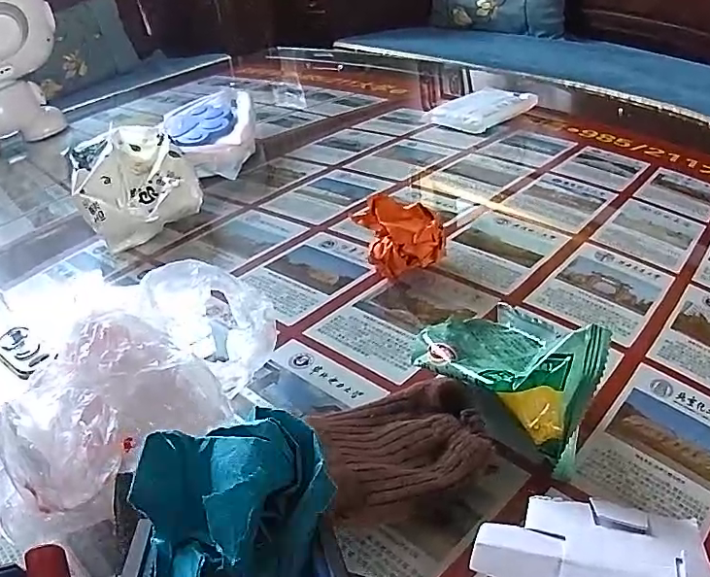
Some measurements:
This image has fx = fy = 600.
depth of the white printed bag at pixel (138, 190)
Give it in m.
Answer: approximately 0.460 meters
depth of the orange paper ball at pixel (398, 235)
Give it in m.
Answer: approximately 0.364 meters
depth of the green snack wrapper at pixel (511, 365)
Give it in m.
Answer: approximately 0.241 meters
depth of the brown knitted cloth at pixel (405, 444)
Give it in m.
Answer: approximately 0.239 meters
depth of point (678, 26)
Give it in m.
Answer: approximately 1.394 meters
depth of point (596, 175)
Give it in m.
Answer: approximately 0.515 meters
